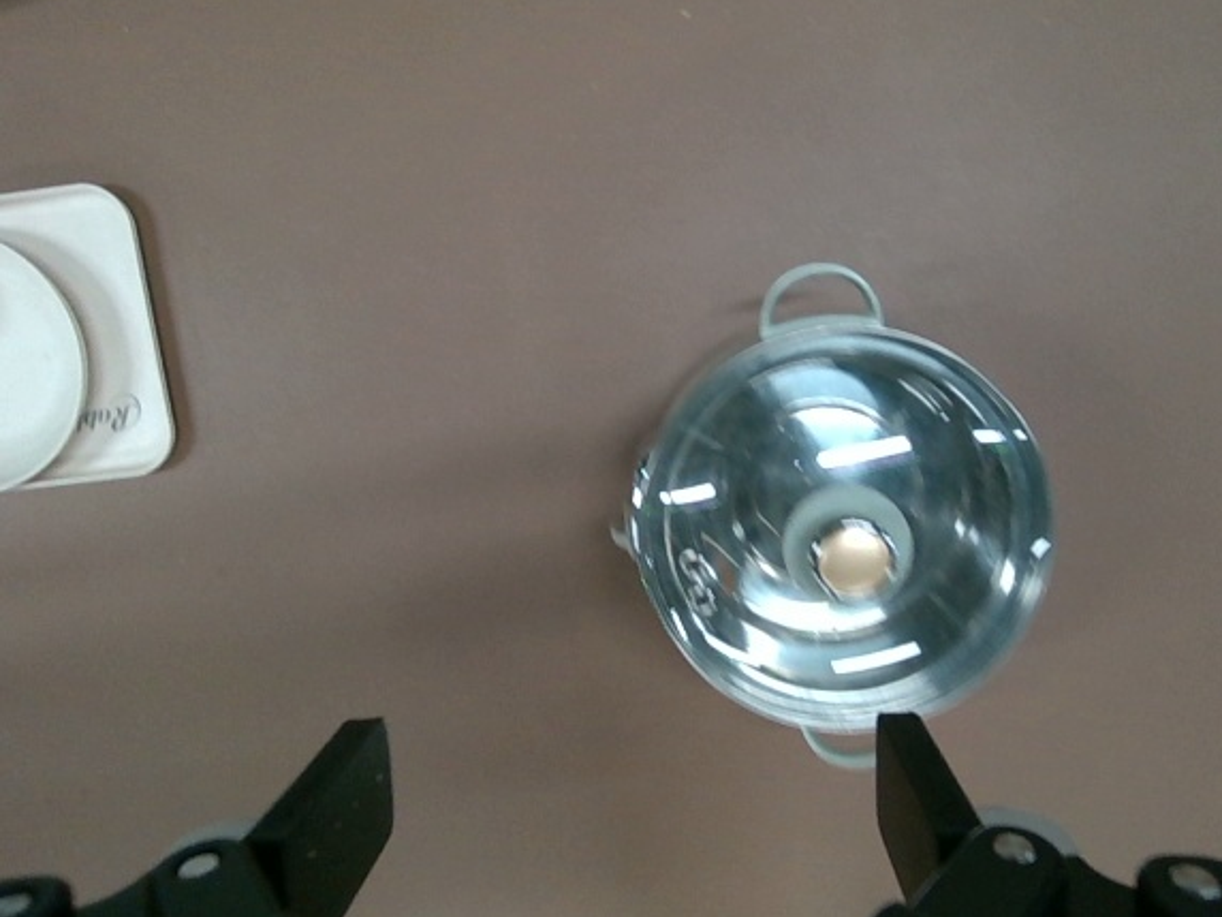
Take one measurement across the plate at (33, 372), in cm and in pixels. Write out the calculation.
Actual size ≈ 15.0 cm
Edge pixels: (43, 274), (43, 469)
Size in the image = 469 - 274 = 195 px
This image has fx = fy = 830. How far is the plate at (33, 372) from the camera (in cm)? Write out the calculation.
Distance from the camera = focal length * actual size / size in the image = 830 * 15.0 / 195 = 63.8 cm
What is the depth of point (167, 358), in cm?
63.1
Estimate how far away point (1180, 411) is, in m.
0.588
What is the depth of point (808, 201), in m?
0.584
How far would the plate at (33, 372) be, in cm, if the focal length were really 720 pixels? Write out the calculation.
Distance from the camera = focal length * actual size / size in the image = 720 * 15.0 / 195 = 55.4 cm
